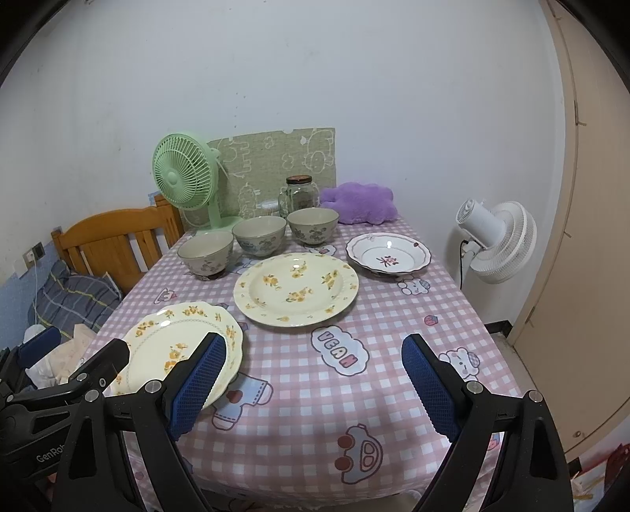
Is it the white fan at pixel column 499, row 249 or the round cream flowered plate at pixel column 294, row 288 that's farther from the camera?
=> the white fan
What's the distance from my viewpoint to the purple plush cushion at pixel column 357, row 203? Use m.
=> 0.662 m
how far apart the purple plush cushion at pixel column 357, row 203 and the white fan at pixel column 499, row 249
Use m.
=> 0.463 m
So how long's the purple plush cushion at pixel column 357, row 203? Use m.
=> 0.216 m
